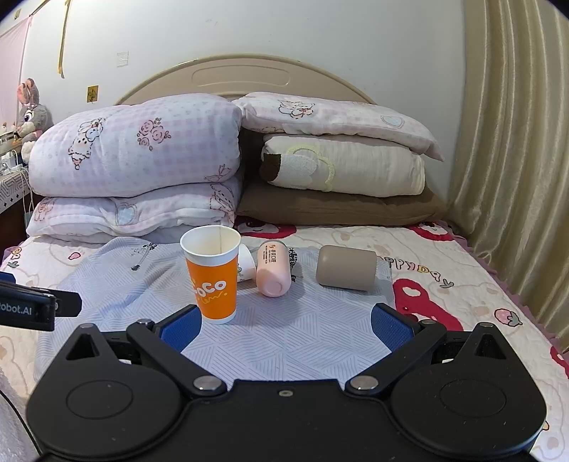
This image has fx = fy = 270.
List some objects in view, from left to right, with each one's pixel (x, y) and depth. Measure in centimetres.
white pillow: [91, 220]; 55.0 cm
white pillow: [123, 151]; 49.8 cm
orange paper cup: [211, 252]; 39.5 cm
beige headboard: [231, 76]; 89.5 cm
white cup: [246, 269]; 46.2 cm
brown pillow: [260, 200]; 71.2 cm
white pillow: [263, 112]; 62.9 cm
pink bottle: [273, 277]; 43.3 cm
brown cylindrical container: [342, 267]; 45.7 cm
white pillow: [354, 165]; 67.2 cm

